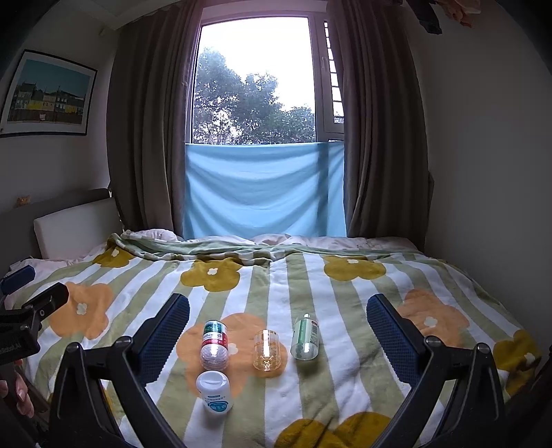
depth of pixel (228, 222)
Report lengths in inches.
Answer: About 56.2 inches.
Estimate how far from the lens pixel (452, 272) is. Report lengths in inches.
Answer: About 23.8 inches.
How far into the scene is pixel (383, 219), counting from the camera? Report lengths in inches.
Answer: About 47.0 inches.
